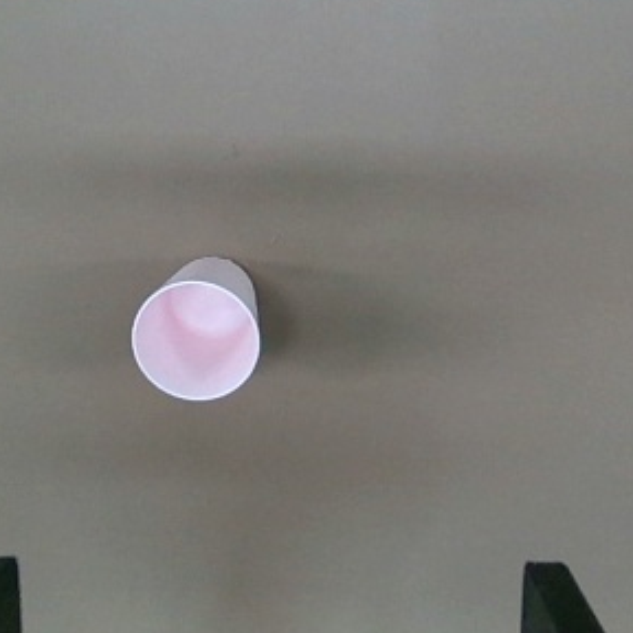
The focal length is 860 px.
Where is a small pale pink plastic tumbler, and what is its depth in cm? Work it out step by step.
Position in the image: (198, 326)
Edge pixels: (159, 289), (247, 377)
Apparent size = sqrt((247 - 159)^2 + (377 - 289)^2) = 124 px
Real size ≈ 8.1 cm
Depth = focal length * real size / apparent size = 860 * 8.1 / 124 = 56.2 cm
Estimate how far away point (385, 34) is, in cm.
52.9
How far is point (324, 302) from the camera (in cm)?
58.5
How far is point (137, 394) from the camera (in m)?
0.605
